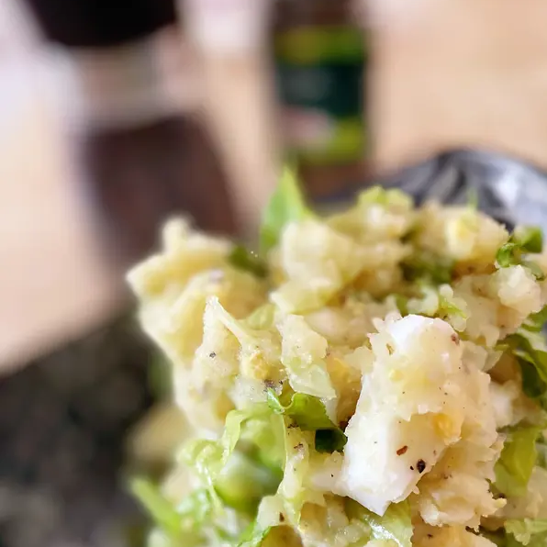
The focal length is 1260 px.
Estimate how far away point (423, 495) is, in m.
0.208
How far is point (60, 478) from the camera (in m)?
0.325
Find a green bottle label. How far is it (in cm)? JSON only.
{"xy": [323, 93], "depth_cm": 43.4}
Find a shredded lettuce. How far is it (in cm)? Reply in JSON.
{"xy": [232, 464], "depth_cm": 23.2}
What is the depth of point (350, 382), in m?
0.210
